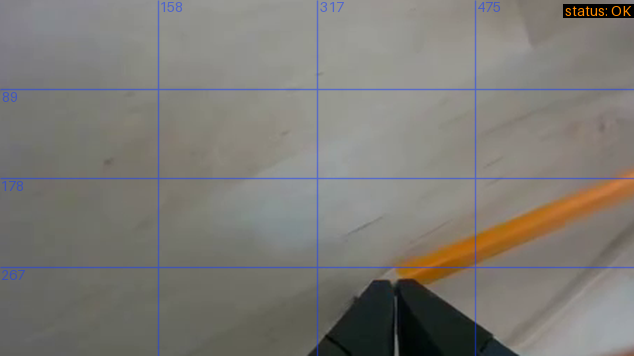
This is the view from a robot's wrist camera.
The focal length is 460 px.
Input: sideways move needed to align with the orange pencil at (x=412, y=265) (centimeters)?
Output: 0.5 cm to the right
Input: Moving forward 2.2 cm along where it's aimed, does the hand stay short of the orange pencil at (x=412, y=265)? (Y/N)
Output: N
